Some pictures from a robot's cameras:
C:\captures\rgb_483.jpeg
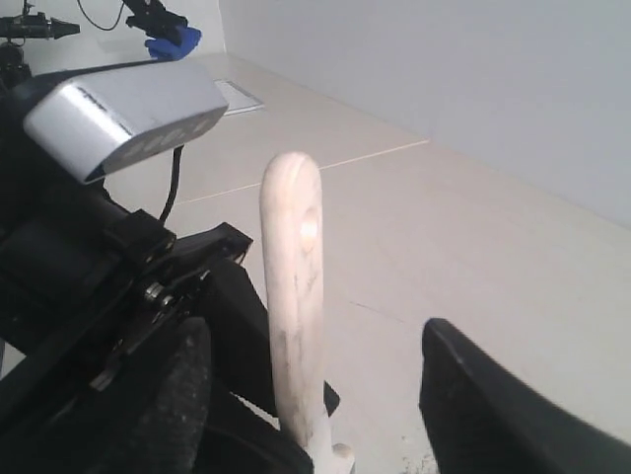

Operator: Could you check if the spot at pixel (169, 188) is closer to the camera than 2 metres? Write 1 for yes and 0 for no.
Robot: 1
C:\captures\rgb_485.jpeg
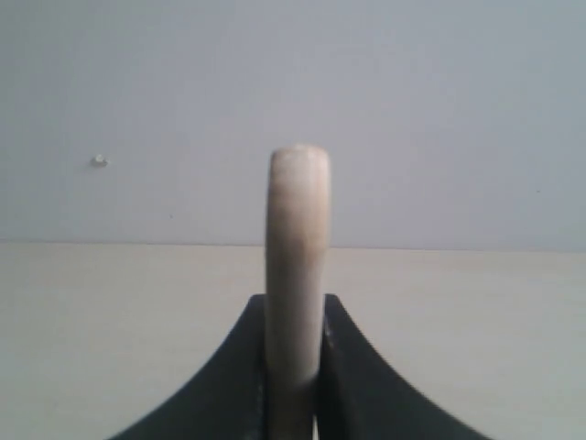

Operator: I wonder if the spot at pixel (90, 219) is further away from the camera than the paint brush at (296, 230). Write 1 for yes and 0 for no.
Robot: 1
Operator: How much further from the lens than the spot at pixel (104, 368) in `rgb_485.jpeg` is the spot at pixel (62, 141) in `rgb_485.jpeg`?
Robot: 0.169 metres
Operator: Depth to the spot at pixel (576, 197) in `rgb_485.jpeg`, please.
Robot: 0.504 metres
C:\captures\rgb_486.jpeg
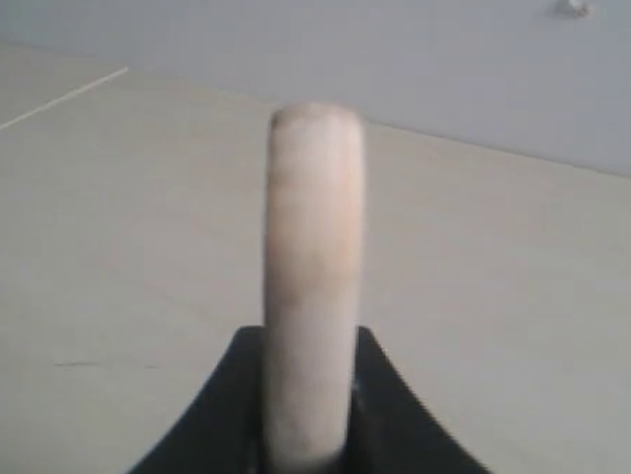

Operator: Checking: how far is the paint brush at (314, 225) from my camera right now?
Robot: 0.075 metres
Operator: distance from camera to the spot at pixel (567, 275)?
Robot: 0.443 metres
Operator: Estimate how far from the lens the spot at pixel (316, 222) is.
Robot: 0.075 metres
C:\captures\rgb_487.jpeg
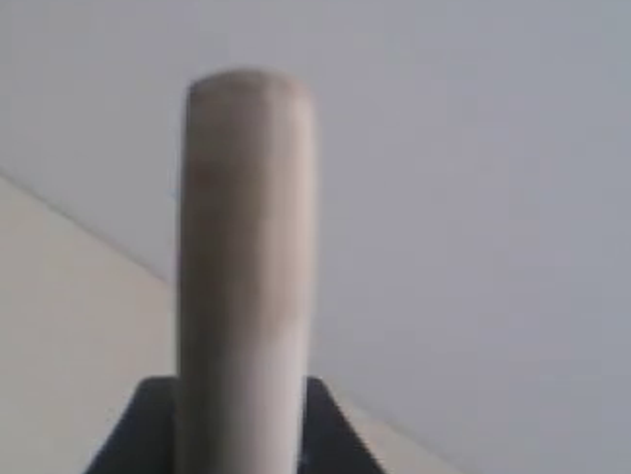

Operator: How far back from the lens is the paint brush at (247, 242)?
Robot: 0.074 metres
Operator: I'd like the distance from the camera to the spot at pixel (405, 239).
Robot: 0.570 metres
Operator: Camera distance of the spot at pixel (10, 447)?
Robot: 0.452 metres
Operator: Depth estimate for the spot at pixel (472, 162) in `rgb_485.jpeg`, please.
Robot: 0.506 metres
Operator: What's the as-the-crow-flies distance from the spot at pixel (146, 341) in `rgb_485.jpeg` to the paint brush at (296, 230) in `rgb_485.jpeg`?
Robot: 0.426 metres
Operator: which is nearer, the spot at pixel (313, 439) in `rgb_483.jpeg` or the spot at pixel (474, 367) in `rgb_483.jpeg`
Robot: the spot at pixel (474, 367) in `rgb_483.jpeg`
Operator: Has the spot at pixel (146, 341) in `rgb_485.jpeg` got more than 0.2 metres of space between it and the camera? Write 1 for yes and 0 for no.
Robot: 1
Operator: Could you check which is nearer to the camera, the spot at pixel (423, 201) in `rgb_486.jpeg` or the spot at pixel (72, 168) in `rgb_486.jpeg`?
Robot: the spot at pixel (423, 201) in `rgb_486.jpeg`
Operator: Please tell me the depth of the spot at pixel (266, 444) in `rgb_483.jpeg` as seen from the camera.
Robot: 0.152 metres
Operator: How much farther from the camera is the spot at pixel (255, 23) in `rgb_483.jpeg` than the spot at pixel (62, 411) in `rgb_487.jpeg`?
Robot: 1.070 metres
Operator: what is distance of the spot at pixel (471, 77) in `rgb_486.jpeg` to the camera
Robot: 0.557 metres
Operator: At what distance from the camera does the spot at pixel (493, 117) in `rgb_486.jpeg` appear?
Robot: 0.565 metres
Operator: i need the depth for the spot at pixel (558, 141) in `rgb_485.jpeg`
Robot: 0.482 metres
